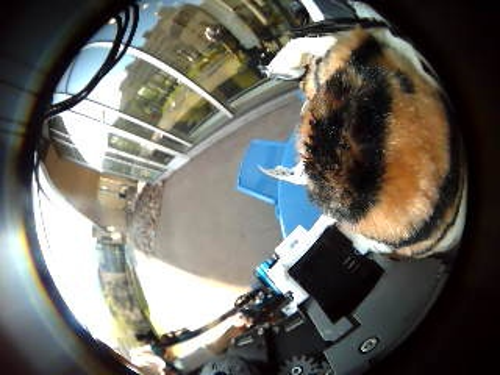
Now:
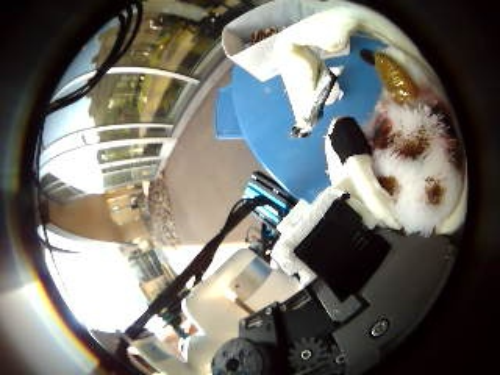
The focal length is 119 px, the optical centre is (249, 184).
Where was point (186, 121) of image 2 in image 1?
[206, 146]
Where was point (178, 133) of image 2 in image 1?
[194, 154]
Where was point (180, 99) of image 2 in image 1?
[207, 123]
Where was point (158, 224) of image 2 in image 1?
[139, 225]
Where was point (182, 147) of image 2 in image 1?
[191, 168]
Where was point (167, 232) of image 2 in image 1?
[146, 238]
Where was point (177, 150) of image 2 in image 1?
[186, 169]
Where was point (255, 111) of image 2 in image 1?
[300, 207]
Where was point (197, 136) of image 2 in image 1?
[211, 166]
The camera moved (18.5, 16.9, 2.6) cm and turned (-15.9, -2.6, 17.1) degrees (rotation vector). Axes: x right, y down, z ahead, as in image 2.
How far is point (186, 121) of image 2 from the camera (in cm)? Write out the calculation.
Same point in image 1: (206, 146)
Lens distortion: too large to triangulate
Estimated depth ≈ 198.6 cm
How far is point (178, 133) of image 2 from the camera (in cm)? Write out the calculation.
Same point in image 1: (194, 154)
Lens distortion: too large to triangulate
Estimated depth ≈ 224.3 cm
